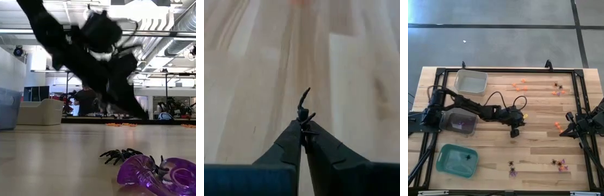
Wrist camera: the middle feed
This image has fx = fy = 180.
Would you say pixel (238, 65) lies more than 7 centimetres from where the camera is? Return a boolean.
true
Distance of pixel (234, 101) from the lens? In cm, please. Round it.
Roughly 15 centimetres.
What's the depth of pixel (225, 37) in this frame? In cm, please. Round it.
Maybe 18 centimetres.
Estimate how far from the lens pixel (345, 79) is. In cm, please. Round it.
Around 18 centimetres.
